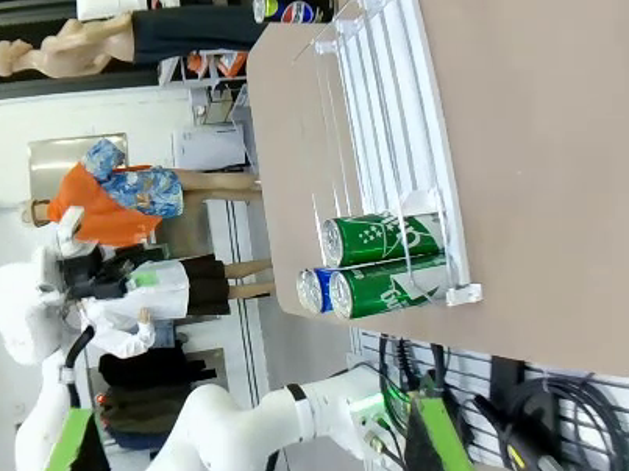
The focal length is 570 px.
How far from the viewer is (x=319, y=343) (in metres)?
3.61

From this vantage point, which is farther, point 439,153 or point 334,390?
point 334,390

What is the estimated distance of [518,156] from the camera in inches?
19.93

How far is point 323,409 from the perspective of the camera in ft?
3.49

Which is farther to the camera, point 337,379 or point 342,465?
point 342,465

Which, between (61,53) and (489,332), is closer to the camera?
(489,332)

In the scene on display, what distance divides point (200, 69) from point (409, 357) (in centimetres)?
360.6

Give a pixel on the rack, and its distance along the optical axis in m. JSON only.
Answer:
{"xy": [397, 109], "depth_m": 0.685}

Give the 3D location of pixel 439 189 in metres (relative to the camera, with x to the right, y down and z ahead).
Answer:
(0.141, -0.051, 0.625)

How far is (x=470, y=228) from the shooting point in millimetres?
590

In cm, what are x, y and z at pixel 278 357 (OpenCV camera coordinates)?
(-28.0, 98.4, 446.0)

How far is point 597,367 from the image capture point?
0.44 metres

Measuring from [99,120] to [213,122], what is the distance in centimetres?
95.2

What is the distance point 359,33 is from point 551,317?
45.7 cm

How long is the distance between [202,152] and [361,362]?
3617 mm

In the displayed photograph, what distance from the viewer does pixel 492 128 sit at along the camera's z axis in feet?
1.76

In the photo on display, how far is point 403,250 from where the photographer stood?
1.965ft

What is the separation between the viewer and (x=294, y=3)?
754 mm
